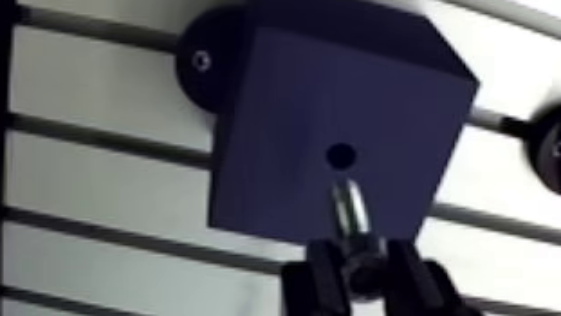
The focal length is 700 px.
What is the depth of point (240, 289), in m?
0.34
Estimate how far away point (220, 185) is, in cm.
23.0
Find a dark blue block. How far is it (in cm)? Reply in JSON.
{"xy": [358, 85], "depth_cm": 21.2}
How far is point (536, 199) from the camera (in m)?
0.32
